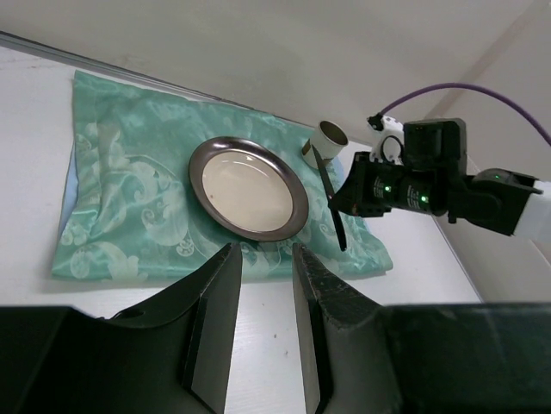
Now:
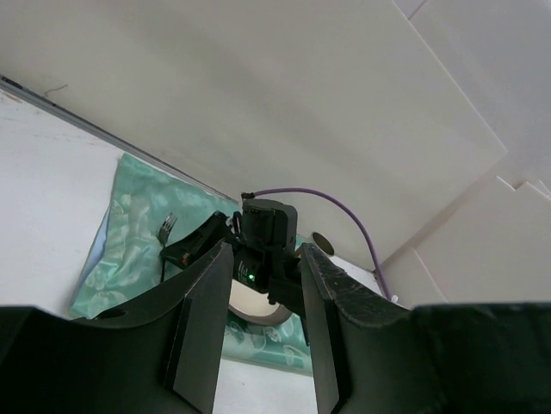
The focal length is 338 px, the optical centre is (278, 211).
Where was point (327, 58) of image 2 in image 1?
out of view
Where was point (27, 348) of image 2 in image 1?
on the gripper
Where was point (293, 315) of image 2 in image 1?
[310, 219]
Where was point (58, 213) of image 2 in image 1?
[12, 165]
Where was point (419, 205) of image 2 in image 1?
[447, 63]
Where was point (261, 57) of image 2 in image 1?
out of view
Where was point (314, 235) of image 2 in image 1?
[323, 124]
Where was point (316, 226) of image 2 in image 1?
[325, 111]
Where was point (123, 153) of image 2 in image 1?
[74, 70]
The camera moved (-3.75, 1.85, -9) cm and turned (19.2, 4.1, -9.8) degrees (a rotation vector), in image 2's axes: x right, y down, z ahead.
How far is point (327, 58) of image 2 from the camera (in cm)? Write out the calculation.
In image 1: out of view, so can't triangulate
Depth by eye ≈ 70.2 cm
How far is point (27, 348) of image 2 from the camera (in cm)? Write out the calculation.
In image 1: it moves with the camera, so can't triangulate
Depth by eye ≈ 3.4 cm
